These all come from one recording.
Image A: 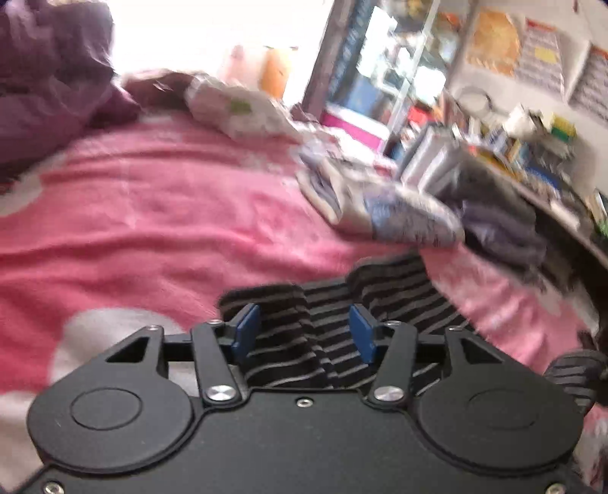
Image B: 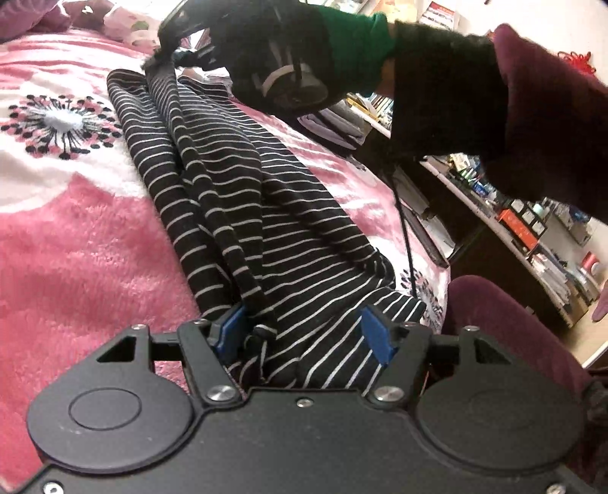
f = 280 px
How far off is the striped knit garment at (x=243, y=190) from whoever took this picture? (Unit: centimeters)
20.5
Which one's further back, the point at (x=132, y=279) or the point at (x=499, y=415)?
point at (x=132, y=279)
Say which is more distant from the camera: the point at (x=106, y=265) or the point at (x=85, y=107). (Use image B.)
point at (x=85, y=107)
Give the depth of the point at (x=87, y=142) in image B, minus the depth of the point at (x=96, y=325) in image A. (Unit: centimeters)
3.5
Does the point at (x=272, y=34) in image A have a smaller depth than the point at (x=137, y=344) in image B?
No.
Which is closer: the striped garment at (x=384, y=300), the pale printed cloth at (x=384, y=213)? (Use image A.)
striped garment
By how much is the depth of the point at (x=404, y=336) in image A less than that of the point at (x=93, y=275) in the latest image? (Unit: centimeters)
2.0
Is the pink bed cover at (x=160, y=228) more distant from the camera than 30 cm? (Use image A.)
No.
